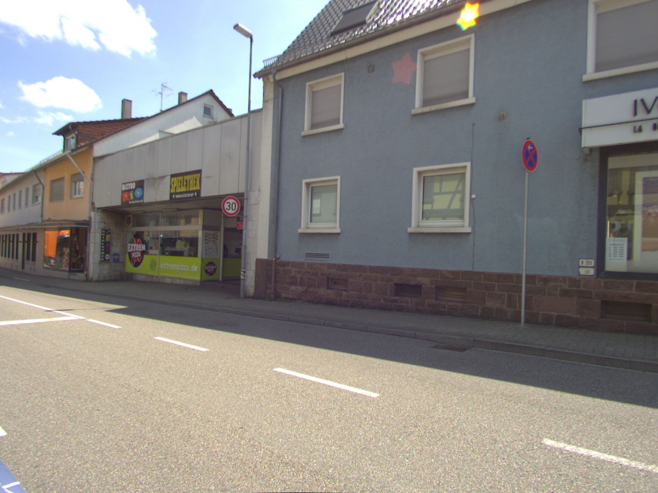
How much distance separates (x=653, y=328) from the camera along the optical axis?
7150mm

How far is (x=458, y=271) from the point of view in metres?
9.00

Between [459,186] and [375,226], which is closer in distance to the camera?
[459,186]

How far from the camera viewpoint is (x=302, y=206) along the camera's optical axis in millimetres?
11553

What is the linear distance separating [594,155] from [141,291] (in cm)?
1439

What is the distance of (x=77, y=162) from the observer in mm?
21385

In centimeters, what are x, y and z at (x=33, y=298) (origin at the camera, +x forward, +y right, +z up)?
(1324, -996, -171)

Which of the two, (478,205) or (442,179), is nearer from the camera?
(478,205)

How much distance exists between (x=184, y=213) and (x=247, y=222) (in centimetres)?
479

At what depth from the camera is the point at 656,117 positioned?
6718 millimetres

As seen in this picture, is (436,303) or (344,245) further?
(344,245)

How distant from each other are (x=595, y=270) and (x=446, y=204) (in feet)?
10.1

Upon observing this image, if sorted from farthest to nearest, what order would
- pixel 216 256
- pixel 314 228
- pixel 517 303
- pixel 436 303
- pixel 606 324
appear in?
pixel 216 256, pixel 314 228, pixel 436 303, pixel 517 303, pixel 606 324

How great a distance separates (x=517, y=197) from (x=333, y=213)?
4577mm

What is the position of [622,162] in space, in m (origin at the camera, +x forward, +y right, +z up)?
(7.46, 5.08, 1.42)

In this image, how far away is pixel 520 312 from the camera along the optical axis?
8241mm

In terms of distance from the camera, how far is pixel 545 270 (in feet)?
26.6

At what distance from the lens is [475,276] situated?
8.76 m

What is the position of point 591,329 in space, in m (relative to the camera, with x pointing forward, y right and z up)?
(7.58, 4.62, -1.43)

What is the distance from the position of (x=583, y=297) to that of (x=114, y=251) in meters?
20.1

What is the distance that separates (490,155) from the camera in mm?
8708

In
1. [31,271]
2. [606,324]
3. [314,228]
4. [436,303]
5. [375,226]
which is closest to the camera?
[606,324]

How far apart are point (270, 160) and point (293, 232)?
7.81 feet
